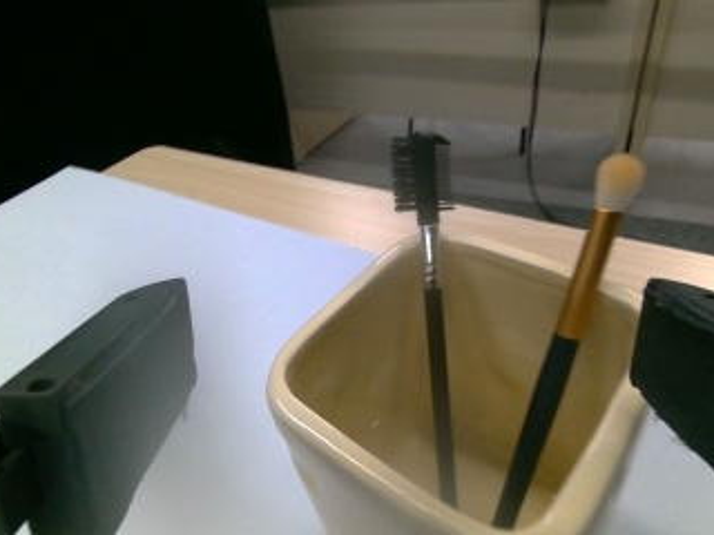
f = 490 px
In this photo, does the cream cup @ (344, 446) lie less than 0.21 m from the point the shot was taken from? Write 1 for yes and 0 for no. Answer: 1
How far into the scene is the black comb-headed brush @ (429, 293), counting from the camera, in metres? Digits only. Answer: 0.157
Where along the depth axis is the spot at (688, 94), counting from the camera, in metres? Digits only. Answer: 1.133
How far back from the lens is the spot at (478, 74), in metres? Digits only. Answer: 1.333
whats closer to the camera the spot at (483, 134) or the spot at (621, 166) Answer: spot at (621, 166)
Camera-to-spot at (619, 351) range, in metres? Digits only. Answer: 0.132
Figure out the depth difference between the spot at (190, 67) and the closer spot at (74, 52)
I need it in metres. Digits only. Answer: 0.256
